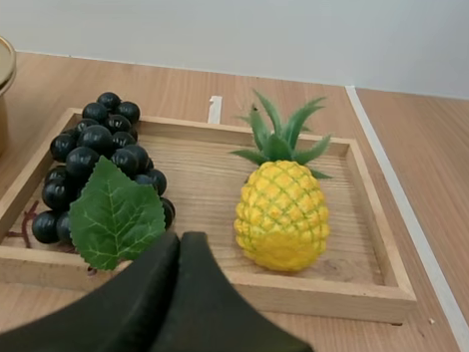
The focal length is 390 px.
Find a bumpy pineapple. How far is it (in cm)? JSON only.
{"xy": [280, 224], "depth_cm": 21.5}
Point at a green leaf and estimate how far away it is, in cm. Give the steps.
Pixel: (117, 216)
Endpoints: (88, 263), (138, 185)
Size in the image = √((138 - 88)² + (263 - 185)²) = 93 px
Physical size ≈ 5.0 cm
Depth = focal length × physical size / size in the image = 390 × 5.0 / 93 = 21.0 cm
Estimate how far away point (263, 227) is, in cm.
21.7
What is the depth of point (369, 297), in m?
0.221
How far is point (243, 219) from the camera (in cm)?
22.9
